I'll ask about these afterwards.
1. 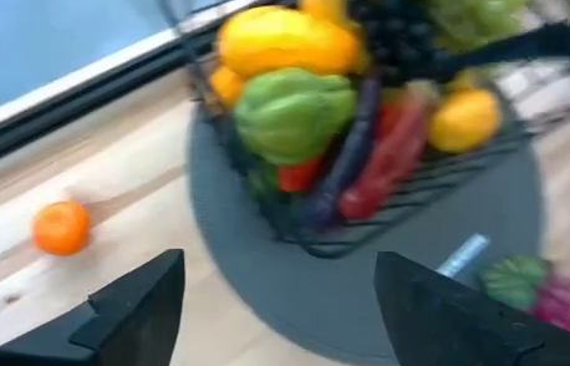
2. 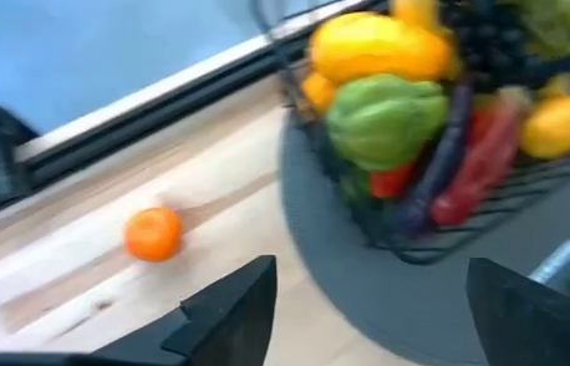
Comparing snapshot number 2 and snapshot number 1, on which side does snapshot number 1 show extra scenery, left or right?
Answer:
right
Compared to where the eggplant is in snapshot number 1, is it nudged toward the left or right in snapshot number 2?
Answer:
right
